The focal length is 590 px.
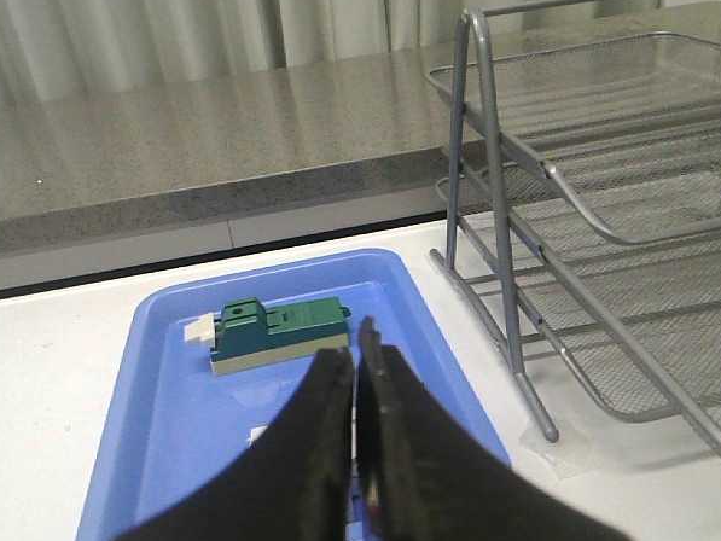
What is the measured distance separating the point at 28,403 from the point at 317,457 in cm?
52.6

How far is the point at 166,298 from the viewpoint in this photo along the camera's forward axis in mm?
581

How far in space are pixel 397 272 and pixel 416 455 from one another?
500mm

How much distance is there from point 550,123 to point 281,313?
29.0 cm

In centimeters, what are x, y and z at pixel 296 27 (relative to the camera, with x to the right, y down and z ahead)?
(-12.9, -49.0, 118.0)

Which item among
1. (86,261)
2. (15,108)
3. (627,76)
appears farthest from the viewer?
(15,108)

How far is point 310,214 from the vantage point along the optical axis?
69.8 centimetres

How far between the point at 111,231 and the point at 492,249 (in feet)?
1.375

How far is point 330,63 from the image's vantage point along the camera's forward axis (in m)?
1.199

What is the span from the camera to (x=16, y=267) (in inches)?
26.25

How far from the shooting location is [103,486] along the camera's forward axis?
0.391m

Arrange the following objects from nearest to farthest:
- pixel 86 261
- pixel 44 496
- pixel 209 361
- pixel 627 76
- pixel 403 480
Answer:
pixel 403 480
pixel 44 496
pixel 209 361
pixel 627 76
pixel 86 261

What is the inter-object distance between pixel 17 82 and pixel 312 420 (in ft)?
4.473

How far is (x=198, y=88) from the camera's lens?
3.722 feet

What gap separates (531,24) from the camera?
127.3 centimetres

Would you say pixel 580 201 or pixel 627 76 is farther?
pixel 627 76

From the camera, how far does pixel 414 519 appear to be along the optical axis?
0.213ft

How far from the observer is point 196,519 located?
0.210 ft

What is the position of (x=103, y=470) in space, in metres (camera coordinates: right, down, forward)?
(-0.172, 0.133, 0.402)

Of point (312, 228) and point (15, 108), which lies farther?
point (15, 108)

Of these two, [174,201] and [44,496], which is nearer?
[44,496]

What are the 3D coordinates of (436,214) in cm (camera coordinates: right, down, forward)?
(9.3, -6.9, 72.6)

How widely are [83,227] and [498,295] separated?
45.1 centimetres
